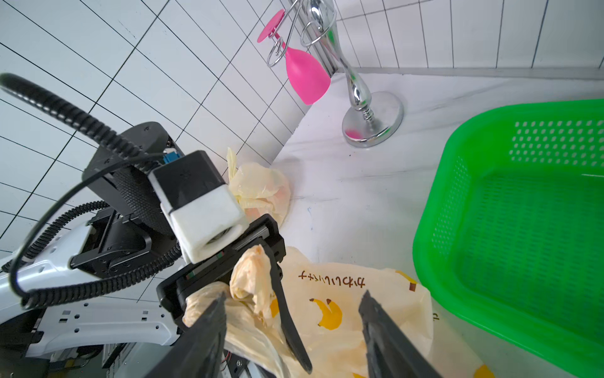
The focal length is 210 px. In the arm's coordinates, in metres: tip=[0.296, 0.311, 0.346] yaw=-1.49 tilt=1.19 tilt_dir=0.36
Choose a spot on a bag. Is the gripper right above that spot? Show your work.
Bag: at (346, 314)
Going straight down, the gripper lands at: (419, 344)
Gap right in the image ≈ -0.030 m
Gap up in the image ≈ 0.015 m
Image right, in the arm's axes = (cos(yaw), sin(yaw)) = (cos(-1.49), sin(-1.49)) = (0.081, -0.997)
Image up, in the arm's axes = (-sin(yaw), cos(yaw)) = (0.997, 0.081)
Move = gap right · image right + gap up · image up = -0.030 · (0.081, -0.997) + 0.015 · (0.997, 0.081) = (0.013, 0.031) m
Goal = tip + move = (0.296, 0.311) + (0.013, 0.031) = (0.309, 0.342) m
Distance to move = √(0.013² + 0.031²) = 0.034 m
Lined up (within 0.02 m)? 0.034 ≥ 0.02, so no
